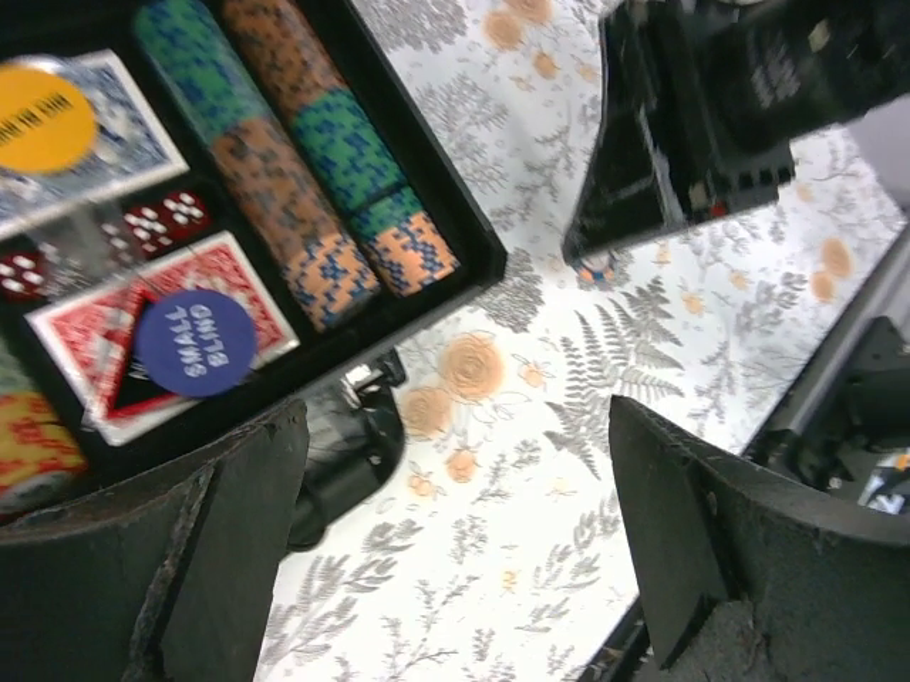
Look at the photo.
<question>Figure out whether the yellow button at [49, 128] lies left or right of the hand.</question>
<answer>With the gripper as reference, the yellow button at [49, 128] sits to the left.</answer>
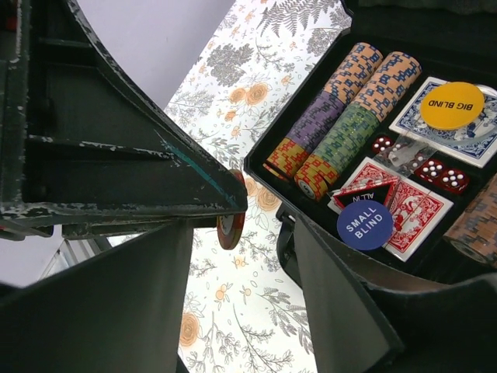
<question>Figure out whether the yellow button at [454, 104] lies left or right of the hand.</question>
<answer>With the gripper as reference, the yellow button at [454, 104] sits to the right.</answer>
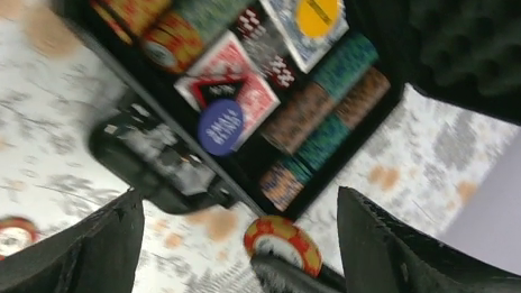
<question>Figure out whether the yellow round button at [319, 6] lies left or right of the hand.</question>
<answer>With the gripper as reference, the yellow round button at [319, 6] sits to the right.</answer>
